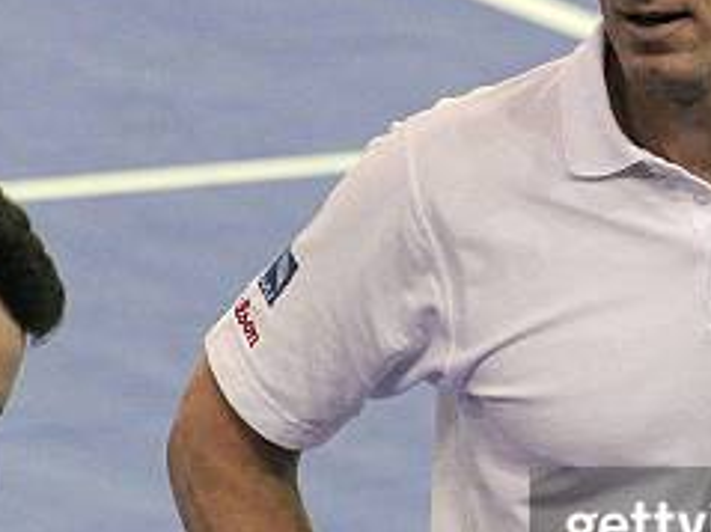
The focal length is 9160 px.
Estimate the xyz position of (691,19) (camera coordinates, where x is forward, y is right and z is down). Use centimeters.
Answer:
(1264, 46, -34)

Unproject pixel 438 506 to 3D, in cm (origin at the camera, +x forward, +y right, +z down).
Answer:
(1325, 12, 35)

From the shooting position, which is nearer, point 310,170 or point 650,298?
point 650,298

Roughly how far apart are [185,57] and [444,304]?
37.5ft

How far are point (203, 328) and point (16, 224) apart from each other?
10758 millimetres

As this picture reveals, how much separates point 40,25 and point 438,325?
38.6 feet

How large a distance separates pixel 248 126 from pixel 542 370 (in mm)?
10928

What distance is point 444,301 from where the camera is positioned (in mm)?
13008

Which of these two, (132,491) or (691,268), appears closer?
(691,268)

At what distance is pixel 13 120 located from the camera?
23.6 metres

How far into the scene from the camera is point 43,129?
23.6 metres

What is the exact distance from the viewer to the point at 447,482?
13.2 meters

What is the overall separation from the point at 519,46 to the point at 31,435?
3.99 m

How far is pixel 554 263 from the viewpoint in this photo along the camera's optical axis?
12.8m

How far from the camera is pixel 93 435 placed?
2092cm

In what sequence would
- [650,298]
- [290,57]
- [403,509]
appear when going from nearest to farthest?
[650,298] < [403,509] < [290,57]

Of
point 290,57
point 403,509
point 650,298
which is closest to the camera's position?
point 650,298

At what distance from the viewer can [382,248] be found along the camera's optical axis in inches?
513

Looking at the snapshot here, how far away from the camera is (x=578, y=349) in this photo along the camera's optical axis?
41.8ft

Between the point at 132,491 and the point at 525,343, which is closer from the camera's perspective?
the point at 525,343

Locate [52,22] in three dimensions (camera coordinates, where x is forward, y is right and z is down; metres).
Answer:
(24.77, -0.82, -0.66)

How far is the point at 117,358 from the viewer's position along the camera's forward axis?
70.7ft

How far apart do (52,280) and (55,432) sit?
9768mm
